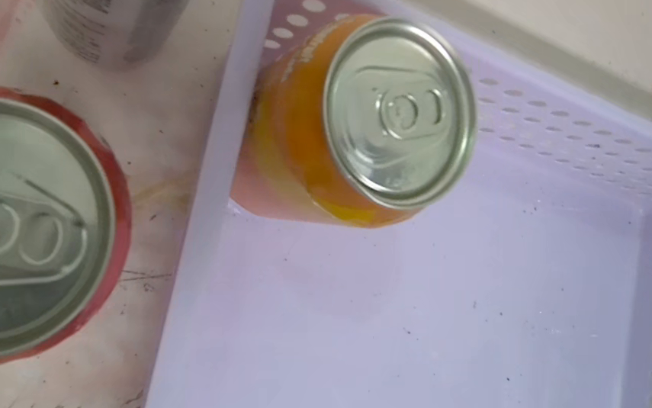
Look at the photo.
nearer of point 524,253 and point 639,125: point 639,125
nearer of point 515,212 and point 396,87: point 396,87
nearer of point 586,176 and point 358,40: point 358,40
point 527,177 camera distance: 337 millimeters
